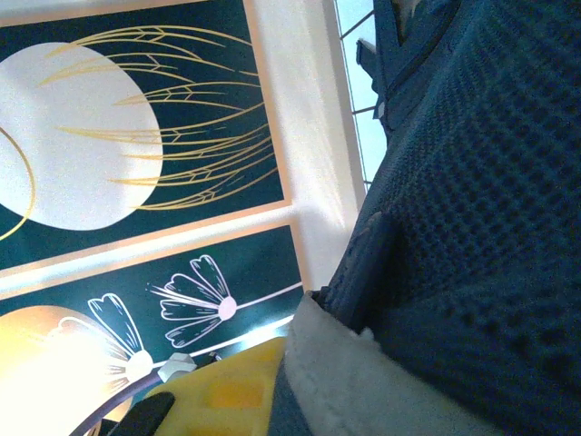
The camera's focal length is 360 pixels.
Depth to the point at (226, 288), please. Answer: 596 millimeters
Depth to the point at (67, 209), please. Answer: 516 millimeters
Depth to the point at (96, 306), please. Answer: 552 millimeters
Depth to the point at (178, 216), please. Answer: 556 millimeters
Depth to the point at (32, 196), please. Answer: 502 millimeters
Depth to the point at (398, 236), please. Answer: 81 millimeters
